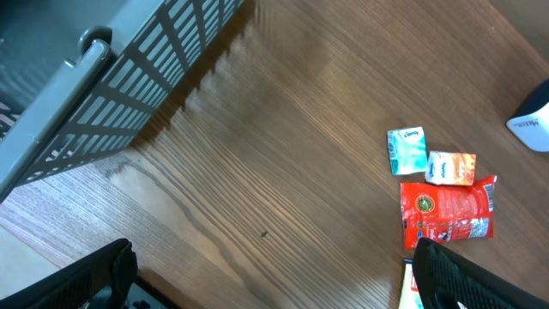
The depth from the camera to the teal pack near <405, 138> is 0.438 metres.
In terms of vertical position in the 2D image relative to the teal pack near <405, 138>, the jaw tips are further down.
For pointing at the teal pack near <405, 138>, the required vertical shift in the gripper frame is down.
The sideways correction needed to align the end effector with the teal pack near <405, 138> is 0.205 metres right.
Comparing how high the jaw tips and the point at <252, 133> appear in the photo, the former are lower.
